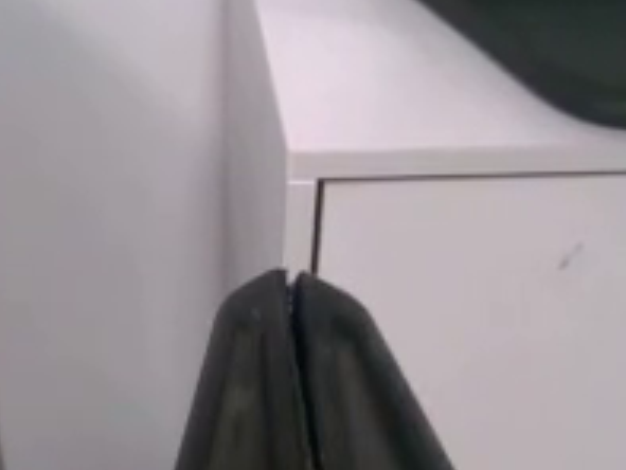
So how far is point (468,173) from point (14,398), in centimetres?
44.9 centimetres.

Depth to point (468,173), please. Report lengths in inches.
12.7 inches.

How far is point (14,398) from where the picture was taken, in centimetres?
67.6 centimetres.

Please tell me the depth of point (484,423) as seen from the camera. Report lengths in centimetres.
37.1 centimetres.

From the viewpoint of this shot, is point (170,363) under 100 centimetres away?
Yes.

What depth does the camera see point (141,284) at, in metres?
0.634 metres.

